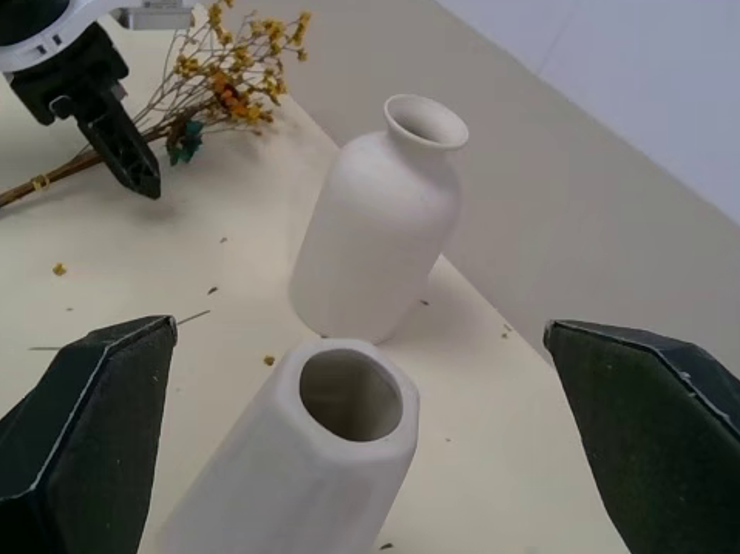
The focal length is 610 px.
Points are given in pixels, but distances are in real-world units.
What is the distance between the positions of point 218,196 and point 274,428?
0.294 metres

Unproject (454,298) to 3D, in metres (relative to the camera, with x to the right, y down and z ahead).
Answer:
(0.061, 0.015, 0.449)

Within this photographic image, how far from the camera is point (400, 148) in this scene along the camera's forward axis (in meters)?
0.310

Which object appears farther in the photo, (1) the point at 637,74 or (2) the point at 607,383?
(1) the point at 637,74

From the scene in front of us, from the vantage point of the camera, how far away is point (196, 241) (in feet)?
1.292

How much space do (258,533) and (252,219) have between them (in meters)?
0.278

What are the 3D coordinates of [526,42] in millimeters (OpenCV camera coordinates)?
(193, -292, 772)

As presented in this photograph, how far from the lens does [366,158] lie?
31.5 cm

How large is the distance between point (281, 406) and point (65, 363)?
3.75 inches

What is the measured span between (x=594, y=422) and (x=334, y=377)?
0.101 metres

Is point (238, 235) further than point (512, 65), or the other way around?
point (512, 65)

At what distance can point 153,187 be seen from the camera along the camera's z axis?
381 mm

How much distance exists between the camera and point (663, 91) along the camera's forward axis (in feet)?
2.227

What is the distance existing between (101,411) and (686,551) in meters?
0.070

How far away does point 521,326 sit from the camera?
1.502ft

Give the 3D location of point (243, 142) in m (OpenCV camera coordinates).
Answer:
(-0.103, -0.110, 0.490)

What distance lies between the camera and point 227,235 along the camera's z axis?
0.408 meters

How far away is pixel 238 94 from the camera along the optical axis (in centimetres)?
46.6

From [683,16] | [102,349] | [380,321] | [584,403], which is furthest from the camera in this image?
[683,16]

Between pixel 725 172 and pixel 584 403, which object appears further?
pixel 725 172

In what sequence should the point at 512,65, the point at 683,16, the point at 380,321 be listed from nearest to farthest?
the point at 380,321 → the point at 683,16 → the point at 512,65

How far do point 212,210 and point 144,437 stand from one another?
1.156 feet

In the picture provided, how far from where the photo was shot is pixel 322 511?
0.168m
